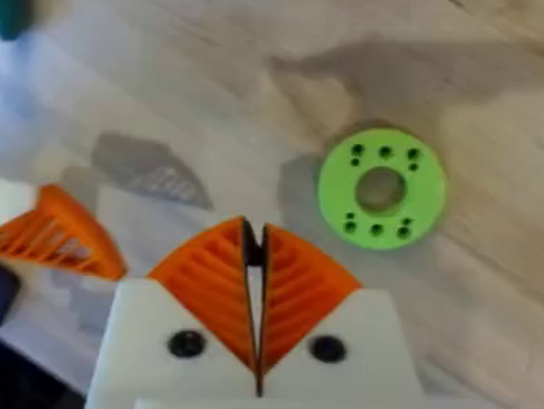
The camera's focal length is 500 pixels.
- What's the distance to the point at column 65, row 273 from the camera position?
[a] 429mm [b] 227mm
- a
- Please tell me the depth of the point at column 33, row 364 as seen from the camera.
[a] 462mm [b] 299mm
- a
- How far into the scene is the point at column 480, row 317, counting from the camera?
[a] 115mm [b] 399mm [c] 742mm [d] 214mm
- b
